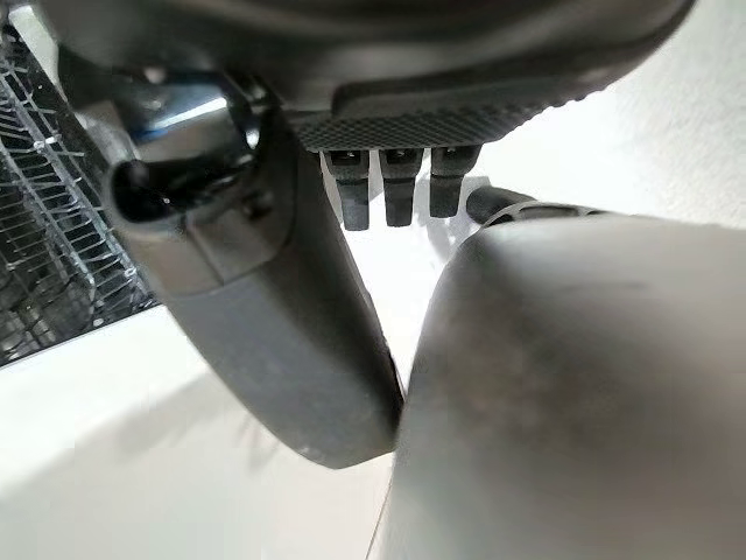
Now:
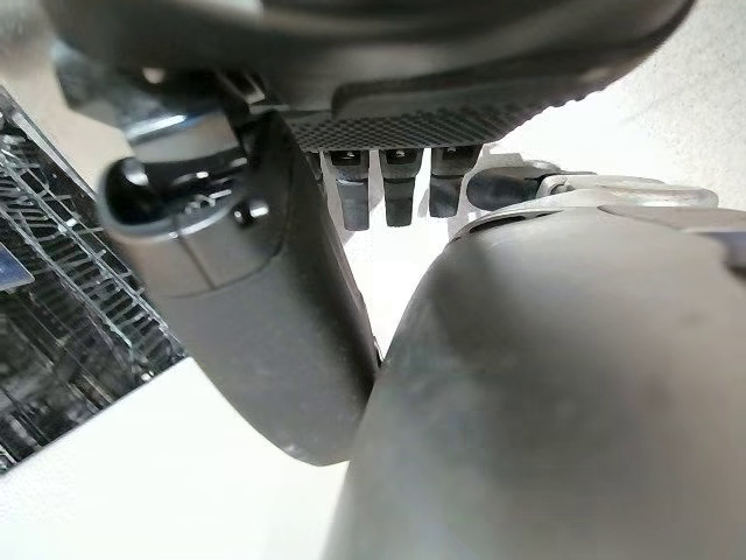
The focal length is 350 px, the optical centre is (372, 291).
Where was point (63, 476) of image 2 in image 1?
out of view
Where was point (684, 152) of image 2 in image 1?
[678, 217]
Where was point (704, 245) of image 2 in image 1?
out of view
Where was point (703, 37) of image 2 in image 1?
[722, 114]
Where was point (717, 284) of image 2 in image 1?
out of view
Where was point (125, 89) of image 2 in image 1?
on the gripper
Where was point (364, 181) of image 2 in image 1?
on the gripper
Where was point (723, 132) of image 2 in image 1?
[717, 207]
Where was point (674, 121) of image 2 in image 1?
[676, 187]
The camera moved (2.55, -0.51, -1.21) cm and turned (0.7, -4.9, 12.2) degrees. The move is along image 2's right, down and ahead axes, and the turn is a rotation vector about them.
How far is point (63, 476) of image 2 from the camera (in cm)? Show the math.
Match in image 1: out of view, so can't triangulate
Estimated depth ≈ 33.4 cm
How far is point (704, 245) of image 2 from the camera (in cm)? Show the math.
Match in image 1: out of view, so can't triangulate
Estimated depth ≈ 8.4 cm
